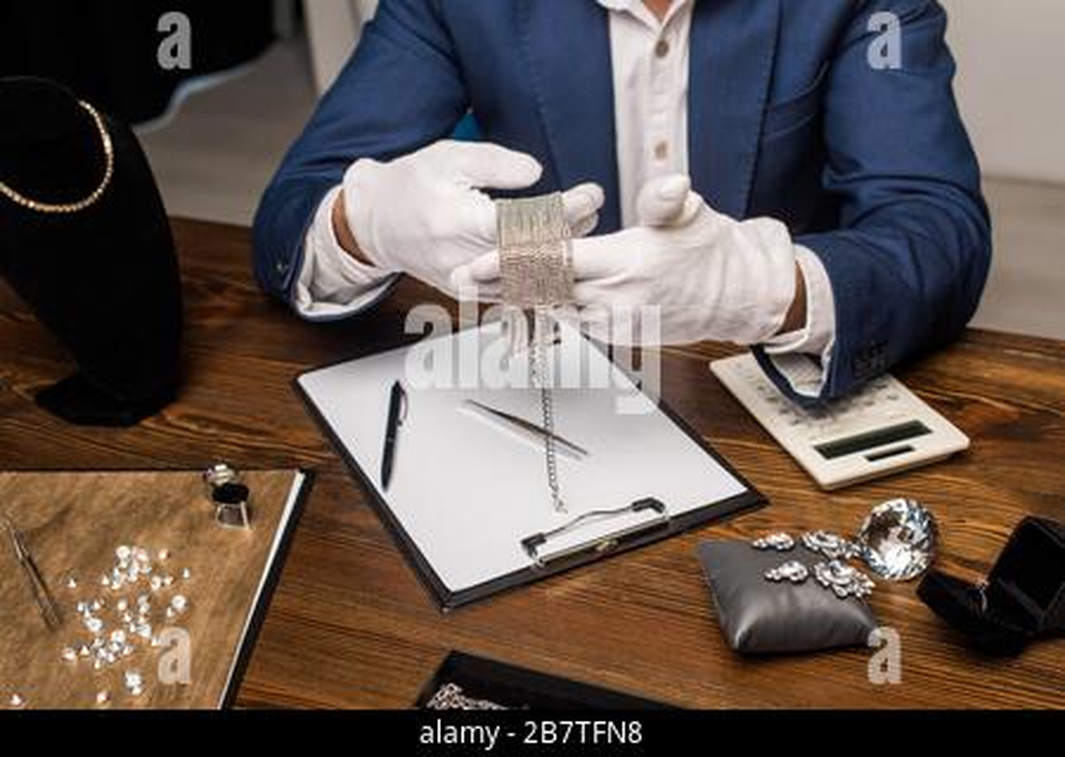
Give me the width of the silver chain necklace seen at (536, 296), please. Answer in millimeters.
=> It measures about 47 mm.
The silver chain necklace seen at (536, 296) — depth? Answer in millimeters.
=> 1182 mm or so.
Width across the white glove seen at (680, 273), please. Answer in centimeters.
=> It measures about 11.5 cm.
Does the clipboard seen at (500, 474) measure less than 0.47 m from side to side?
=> yes
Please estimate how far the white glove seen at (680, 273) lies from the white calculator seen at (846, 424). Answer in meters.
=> Approximately 0.169 m.
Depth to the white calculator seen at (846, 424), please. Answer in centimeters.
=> It's 125.0 cm away.
